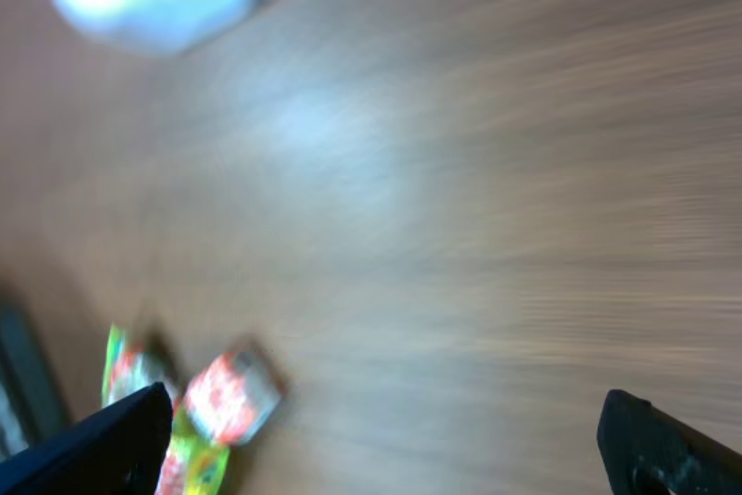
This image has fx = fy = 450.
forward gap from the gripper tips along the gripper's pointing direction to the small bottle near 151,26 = 20.5 centimetres
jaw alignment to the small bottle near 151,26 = left by 13.3 centimetres / up by 8.0 centimetres
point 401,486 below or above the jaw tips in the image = below
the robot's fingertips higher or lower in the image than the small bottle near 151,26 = lower
